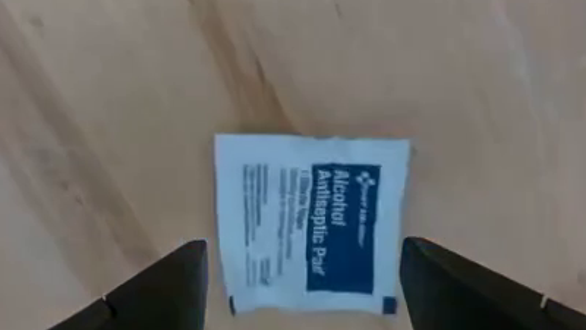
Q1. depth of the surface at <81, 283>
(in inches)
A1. 4.7 in

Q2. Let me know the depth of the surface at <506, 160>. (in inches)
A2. 5.0 in

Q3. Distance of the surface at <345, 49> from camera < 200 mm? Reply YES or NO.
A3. YES

